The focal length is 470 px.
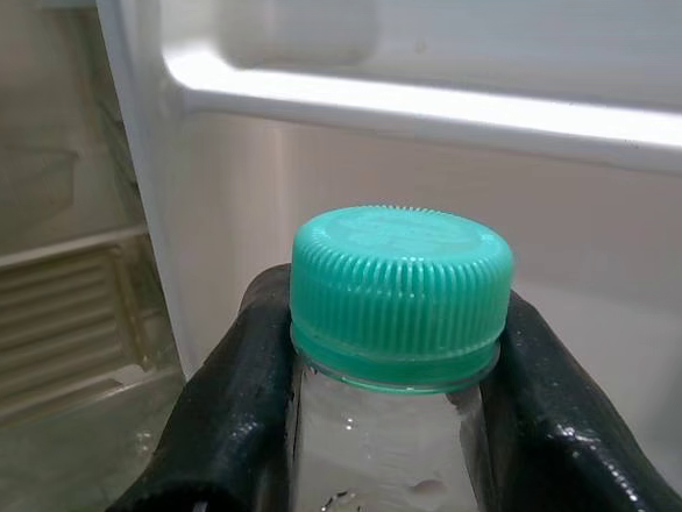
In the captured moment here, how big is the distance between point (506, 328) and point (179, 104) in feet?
0.510

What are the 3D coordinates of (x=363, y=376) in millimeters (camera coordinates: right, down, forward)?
(3, 16, 62)

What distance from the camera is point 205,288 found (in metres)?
0.241

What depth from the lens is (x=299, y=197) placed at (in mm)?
255

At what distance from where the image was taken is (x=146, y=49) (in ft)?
0.538

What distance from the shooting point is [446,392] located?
0.063m

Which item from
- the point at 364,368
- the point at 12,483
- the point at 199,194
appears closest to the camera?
the point at 364,368

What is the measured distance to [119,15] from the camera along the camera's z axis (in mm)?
155

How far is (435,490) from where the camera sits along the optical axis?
7.3 centimetres

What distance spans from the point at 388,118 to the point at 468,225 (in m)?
0.087

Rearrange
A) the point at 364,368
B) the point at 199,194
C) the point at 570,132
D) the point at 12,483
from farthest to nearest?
the point at 12,483 → the point at 199,194 → the point at 570,132 → the point at 364,368

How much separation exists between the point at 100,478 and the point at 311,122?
1.886ft

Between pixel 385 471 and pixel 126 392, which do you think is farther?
pixel 126 392

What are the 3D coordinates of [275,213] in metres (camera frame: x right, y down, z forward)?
(-0.036, -0.024, 0.261)

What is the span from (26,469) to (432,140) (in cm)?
56.5

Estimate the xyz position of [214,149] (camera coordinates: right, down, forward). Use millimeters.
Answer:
(-56, -47, 208)

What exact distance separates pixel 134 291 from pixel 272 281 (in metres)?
0.580

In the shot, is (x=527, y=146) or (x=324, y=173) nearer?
(x=527, y=146)

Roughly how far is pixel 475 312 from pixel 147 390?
1.733ft

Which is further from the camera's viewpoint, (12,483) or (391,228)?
(12,483)

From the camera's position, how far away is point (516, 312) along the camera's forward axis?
0.076 meters

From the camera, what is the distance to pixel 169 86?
17.6 cm

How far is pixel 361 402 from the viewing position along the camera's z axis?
0.213ft
